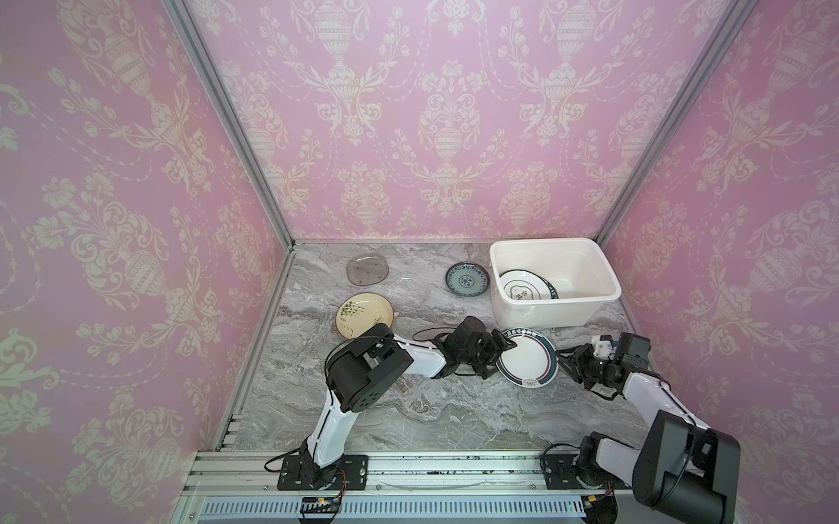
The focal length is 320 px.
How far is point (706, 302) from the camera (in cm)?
80.7
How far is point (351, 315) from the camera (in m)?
1.022
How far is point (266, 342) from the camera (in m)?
0.997
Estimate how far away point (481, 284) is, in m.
1.105
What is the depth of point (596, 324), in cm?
101.3
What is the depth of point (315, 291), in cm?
109.4
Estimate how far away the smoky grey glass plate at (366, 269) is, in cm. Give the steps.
Edge pixels: (345, 269), (388, 269)
Physical span ≈ 15.1 cm
Span in pixels = 388 - 345 = 43 px
Depth = focal length · physical span / span in pixels = 320 · 15.1 / 43 = 112.4 cm
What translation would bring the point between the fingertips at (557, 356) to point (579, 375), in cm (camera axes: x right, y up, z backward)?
1.7, -2.3, 9.1
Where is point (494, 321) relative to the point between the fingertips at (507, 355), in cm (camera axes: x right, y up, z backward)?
-1.4, 7.7, -11.1
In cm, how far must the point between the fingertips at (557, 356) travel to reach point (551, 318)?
13.9
